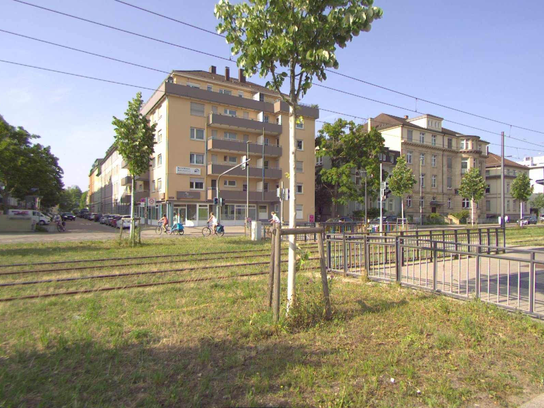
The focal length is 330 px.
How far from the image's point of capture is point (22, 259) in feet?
32.3

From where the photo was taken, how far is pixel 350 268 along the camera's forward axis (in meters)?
8.34

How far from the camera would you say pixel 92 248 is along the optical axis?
1245 centimetres

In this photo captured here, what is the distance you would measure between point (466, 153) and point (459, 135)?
3.70m

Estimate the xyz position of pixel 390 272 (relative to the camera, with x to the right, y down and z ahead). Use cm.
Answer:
(269, 150, 770)

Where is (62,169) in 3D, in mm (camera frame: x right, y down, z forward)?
(-40840, -6518, 63593)

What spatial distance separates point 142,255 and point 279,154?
3301 cm

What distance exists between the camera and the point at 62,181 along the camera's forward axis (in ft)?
215

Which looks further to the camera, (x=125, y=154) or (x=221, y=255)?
(x=125, y=154)

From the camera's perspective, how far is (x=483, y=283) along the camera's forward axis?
666 centimetres

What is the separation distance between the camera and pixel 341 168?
4288 centimetres

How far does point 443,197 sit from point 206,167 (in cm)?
4832

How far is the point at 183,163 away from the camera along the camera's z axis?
3718 centimetres

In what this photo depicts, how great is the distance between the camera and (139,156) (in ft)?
45.9

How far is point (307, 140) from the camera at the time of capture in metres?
45.3

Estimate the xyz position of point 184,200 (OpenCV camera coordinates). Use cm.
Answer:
(-1018, -45, 3839)

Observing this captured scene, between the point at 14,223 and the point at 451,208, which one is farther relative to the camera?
the point at 451,208

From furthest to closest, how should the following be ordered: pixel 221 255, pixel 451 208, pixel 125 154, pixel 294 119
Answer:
pixel 451 208
pixel 125 154
pixel 221 255
pixel 294 119

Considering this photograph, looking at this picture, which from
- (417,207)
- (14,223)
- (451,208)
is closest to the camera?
(14,223)

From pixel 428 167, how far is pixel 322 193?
25.3 metres

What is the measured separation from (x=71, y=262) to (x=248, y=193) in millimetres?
30780

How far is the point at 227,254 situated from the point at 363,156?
35.5 m

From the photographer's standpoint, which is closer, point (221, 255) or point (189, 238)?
point (221, 255)
